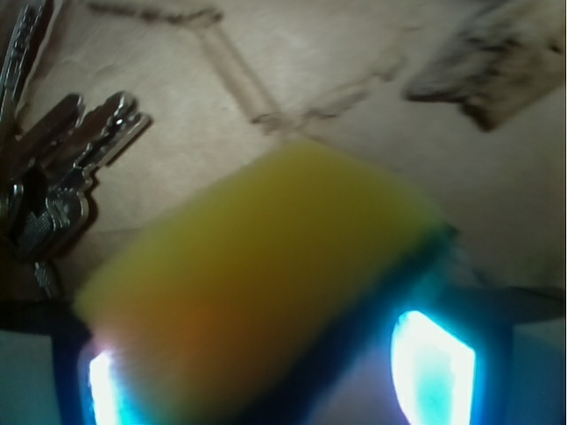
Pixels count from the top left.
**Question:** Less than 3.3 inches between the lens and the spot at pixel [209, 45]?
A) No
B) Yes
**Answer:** B)

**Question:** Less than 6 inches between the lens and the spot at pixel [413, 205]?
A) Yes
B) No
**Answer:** A)

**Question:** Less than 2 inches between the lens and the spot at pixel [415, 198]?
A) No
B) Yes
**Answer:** A)

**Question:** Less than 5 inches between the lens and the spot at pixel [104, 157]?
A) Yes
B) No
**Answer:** A)

